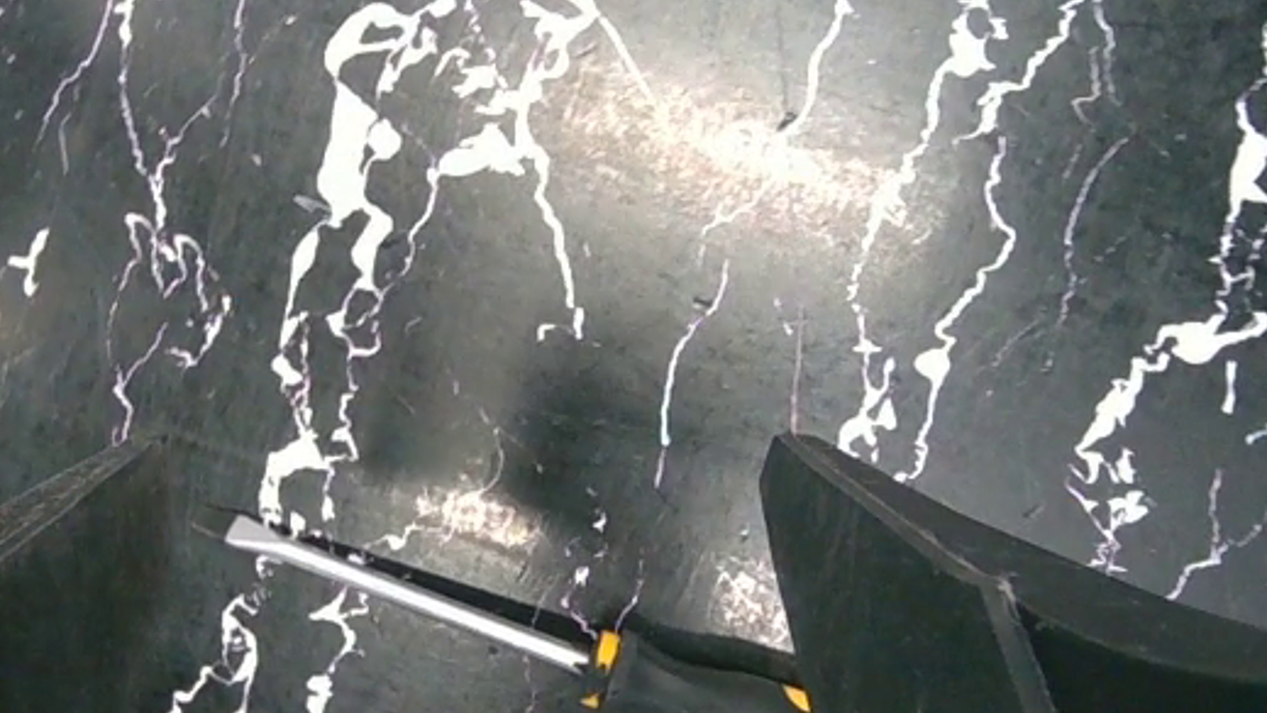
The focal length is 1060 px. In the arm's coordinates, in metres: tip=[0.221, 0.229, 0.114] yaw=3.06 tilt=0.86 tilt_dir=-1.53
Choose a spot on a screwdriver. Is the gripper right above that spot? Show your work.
Screwdriver: at (728, 711)
Spot straight below the gripper: (500, 383)
Error right in the picture ≈ 0.051 m
Error up in the picture ≈ -0.069 m
Picture right, in the arm's axes = (cos(yaw), sin(yaw)) = (cos(3.06), sin(3.06)) = (-0.997, 0.082)
Picture up, in the arm's axes = (-sin(yaw), cos(yaw)) = (-0.082, -0.997)
Move = error right × picture right + error up × picture up = 0.051 × (-0.997, 0.082) + (-0.069) × (-0.082, -0.997) = (-0.045, 0.073) m
Goal = tip + move = (0.221, 0.229) + (-0.045, 0.073) = (0.176, 0.302) m
Length of the move = √((-0.045)² + 0.073²) = 0.086 m
Lined up (within 0.02 m)? 0.086 ≥ 0.02, so no
